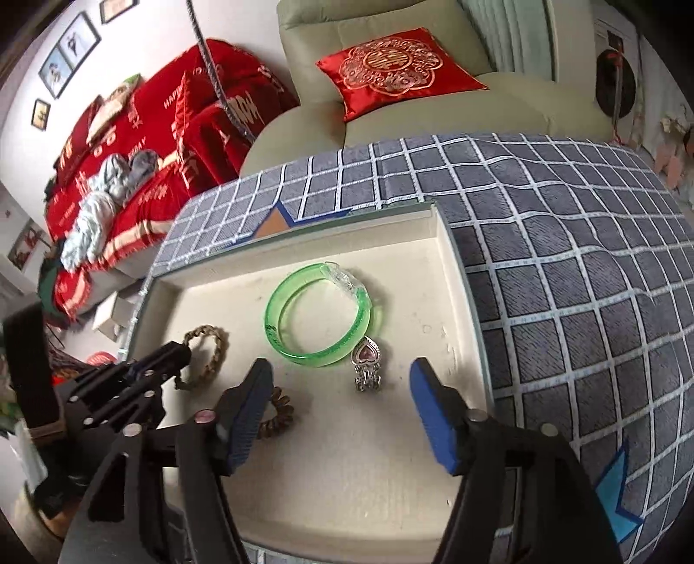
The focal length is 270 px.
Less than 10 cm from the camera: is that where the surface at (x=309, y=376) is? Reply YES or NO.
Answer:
NO
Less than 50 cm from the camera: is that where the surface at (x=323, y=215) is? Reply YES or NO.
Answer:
YES
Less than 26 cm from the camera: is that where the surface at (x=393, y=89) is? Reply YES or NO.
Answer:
NO
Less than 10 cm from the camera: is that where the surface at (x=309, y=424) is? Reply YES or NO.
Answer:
NO
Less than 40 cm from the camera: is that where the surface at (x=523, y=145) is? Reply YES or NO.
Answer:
YES
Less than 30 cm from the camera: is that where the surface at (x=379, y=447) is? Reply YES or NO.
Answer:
YES
